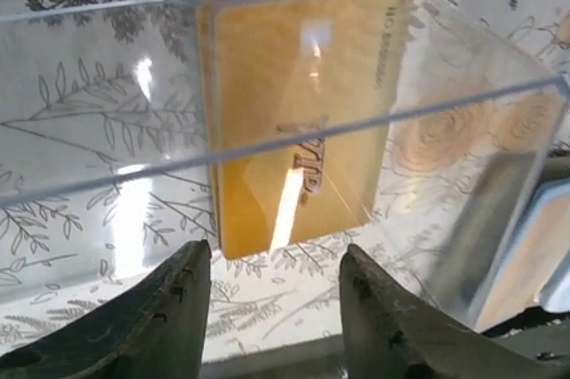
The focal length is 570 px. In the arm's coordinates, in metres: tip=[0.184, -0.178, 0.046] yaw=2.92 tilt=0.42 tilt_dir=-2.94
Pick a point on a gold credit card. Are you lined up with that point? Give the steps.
Gold credit card: pixel (302, 45)
Going straight down, the gripper lands at: (235, 186)
Offset right in the image ~ 0.022 m
Offset up in the image ~ 0.039 m
Image right, in the arm's axes = (cos(yaw), sin(yaw)) = (cos(2.92), sin(2.92)) = (-0.976, 0.220)
Image up, in the arm's axes = (-sin(yaw), cos(yaw)) = (-0.220, -0.976)
Move = offset right * image right + offset up * image up = 0.022 * (-0.976, 0.220) + 0.039 * (-0.220, -0.976) = (-0.030, -0.033) m
Target = tip + move = (0.184, -0.178) + (-0.030, -0.033) = (0.154, -0.211) m
Length of the move = sqrt((-0.030)**2 + (-0.033)**2) = 0.045 m
Lined up (within 0.02 m)? 0.045 >= 0.02, so no
